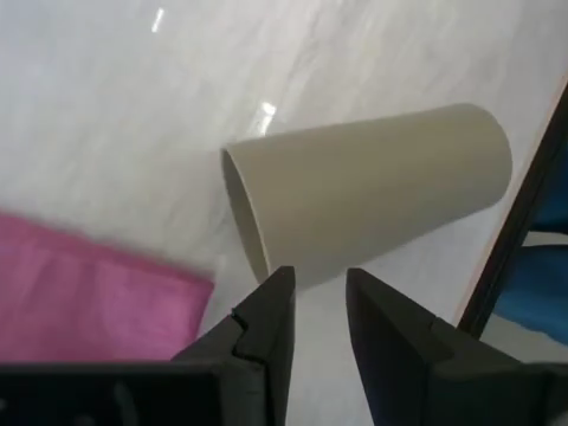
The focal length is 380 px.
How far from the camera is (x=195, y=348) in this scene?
0.063 meters

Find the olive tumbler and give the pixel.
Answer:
(366, 188)

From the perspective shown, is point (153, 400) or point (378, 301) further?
point (378, 301)

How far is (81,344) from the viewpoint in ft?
0.675

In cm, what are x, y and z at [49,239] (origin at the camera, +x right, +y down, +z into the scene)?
(-12.0, 1.4, 19.6)

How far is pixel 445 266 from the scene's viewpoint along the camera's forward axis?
0.236 m

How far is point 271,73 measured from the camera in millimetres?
202

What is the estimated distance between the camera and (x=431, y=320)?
72mm

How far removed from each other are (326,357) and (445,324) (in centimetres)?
18.2

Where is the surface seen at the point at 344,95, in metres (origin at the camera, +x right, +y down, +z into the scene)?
(0.033, -0.064, 0.208)

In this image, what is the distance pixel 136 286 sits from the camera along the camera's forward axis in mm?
204

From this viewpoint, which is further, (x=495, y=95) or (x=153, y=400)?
(x=495, y=95)

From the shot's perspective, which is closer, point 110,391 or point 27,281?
point 110,391

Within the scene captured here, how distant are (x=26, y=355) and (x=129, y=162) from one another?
0.118 meters

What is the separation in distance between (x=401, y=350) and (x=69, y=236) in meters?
0.188

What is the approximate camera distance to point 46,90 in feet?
0.634

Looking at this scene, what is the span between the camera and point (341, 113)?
0.688ft

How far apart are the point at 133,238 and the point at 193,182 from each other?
1.77 inches
